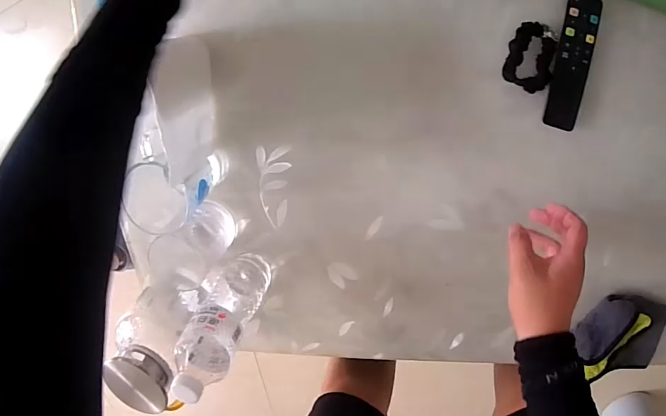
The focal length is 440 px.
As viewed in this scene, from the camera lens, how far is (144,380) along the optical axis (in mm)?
425

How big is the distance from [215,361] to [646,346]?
0.582m

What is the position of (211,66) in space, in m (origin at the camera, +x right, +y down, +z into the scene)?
(-0.137, -0.166, 0.465)

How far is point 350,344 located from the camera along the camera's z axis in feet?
1.955

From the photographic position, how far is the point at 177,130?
1.292 feet

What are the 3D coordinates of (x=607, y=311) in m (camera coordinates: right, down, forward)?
(0.352, 0.116, 0.463)

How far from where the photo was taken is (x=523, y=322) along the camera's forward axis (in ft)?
1.152

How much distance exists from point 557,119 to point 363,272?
0.986ft

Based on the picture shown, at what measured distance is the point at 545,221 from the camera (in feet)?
1.360

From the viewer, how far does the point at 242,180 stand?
520mm

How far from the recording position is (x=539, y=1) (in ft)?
1.214

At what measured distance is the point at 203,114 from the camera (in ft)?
1.507

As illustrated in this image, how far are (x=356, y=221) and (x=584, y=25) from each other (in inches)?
13.64

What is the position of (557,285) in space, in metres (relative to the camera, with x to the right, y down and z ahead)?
(0.200, 0.062, 0.345)

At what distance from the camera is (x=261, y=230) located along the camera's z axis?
1.786ft
